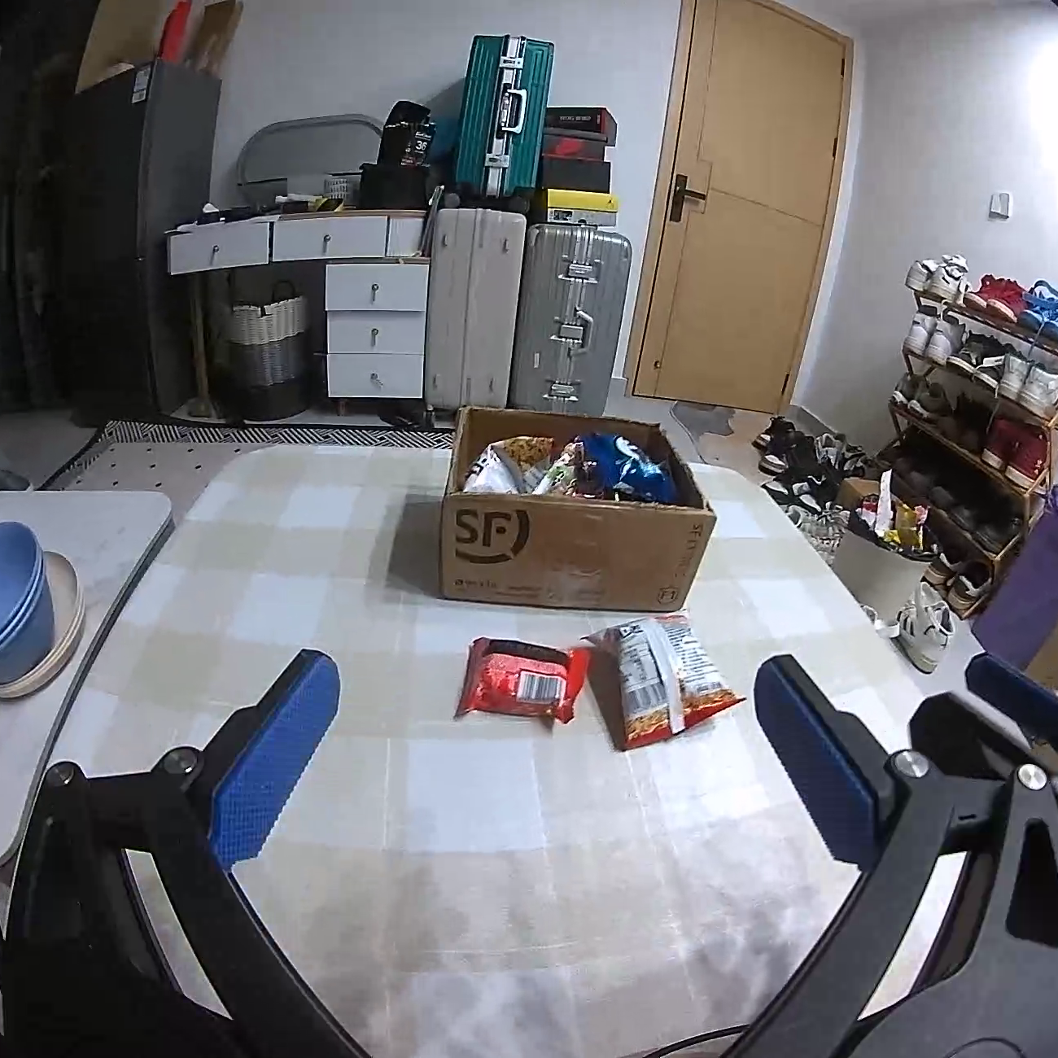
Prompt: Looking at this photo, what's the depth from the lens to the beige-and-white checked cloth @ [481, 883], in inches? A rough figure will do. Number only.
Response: 9

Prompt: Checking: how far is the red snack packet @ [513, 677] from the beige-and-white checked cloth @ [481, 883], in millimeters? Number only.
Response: 148

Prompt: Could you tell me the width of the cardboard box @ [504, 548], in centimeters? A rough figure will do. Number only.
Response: 22

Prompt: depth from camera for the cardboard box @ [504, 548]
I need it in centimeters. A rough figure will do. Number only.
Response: 40

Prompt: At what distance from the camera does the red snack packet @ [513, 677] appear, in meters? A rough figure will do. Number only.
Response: 0.34

